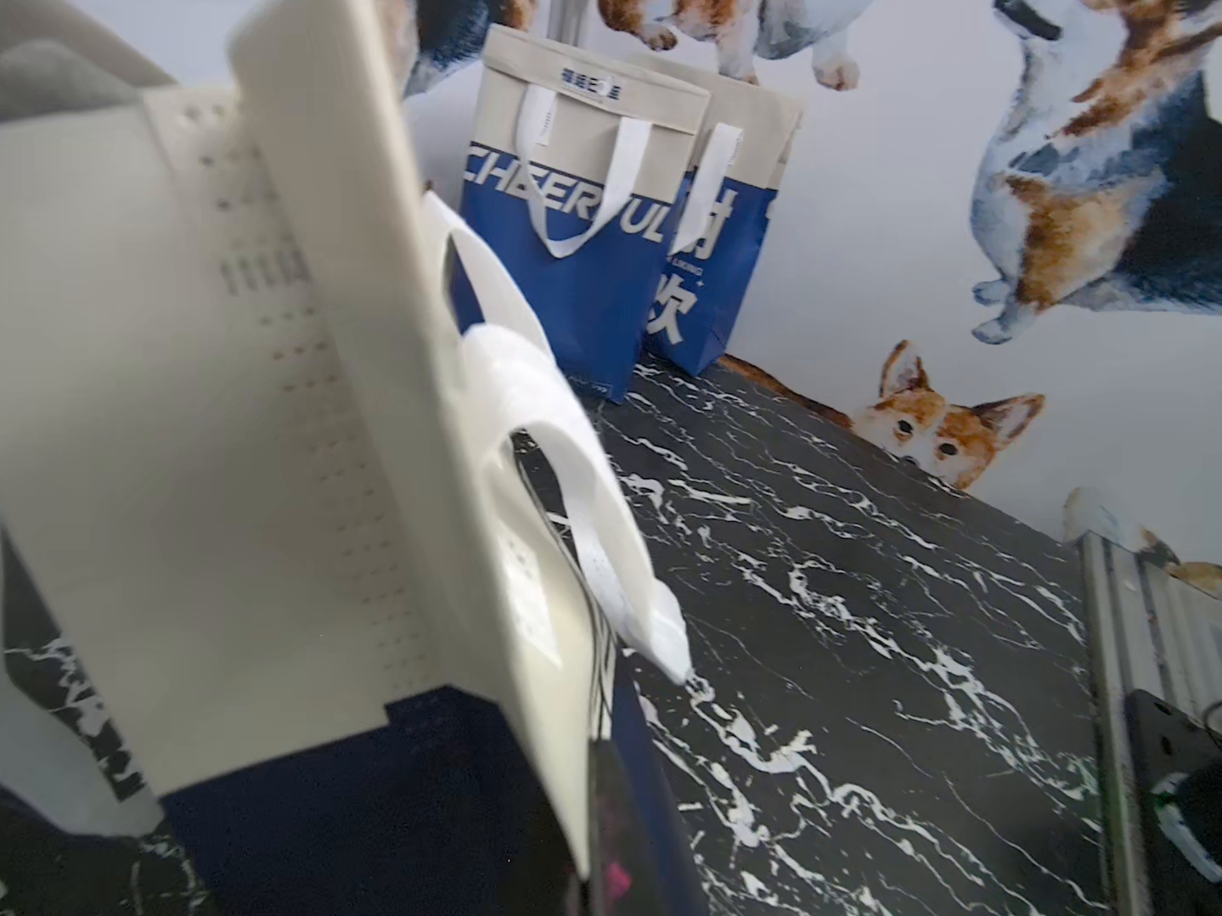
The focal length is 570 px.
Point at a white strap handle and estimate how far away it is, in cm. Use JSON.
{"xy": [727, 137], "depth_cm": 54.4}
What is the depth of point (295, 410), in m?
0.08
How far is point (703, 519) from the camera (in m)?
0.47
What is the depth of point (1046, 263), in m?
0.52
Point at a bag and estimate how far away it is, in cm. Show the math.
Location: (585, 124)
Edge pixels: (464, 185), (667, 245)
Size in pixels = √((667 − 464)² + (245 − 185)²) = 212 px
True size ≈ 18.4 cm
Depth = focal length × true size / size in pixels = 570 × 18.4 / 212 = 49.5 cm
